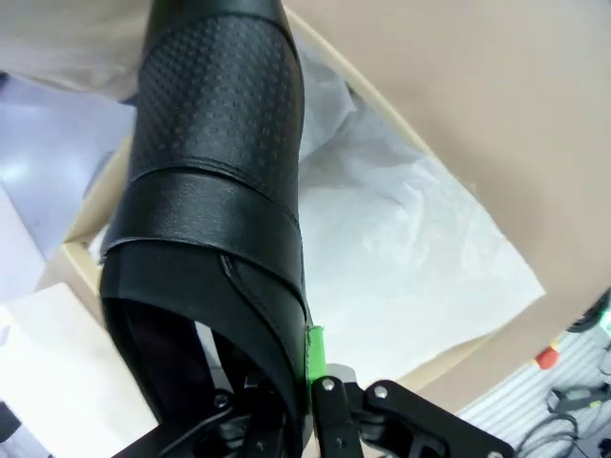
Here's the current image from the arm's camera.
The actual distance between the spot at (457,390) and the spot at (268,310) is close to 15.6 in.
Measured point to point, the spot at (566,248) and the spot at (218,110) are 15.0 in apart.
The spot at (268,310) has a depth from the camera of 3.4 in.
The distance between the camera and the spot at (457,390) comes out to 14.9 in.
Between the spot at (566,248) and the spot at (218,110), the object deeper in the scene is the spot at (566,248).
